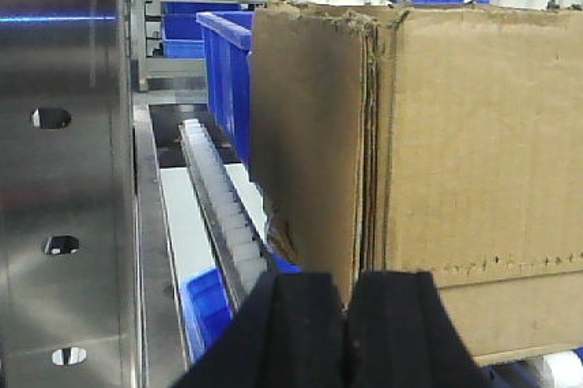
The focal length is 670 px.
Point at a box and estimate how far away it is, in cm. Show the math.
Pixel: (553, 168)
Opposite edges: (513, 356), (521, 11)
Span in pixels = √((521 - 513)² + (356 - 11)²) = 345 px
Real span ≈ 19.5 cm
Distance = focal length × real span / span in pixels = 670 × 19.5 / 345 = 37.9 cm
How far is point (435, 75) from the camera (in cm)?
32.1
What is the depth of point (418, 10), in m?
0.321
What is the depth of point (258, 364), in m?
0.086
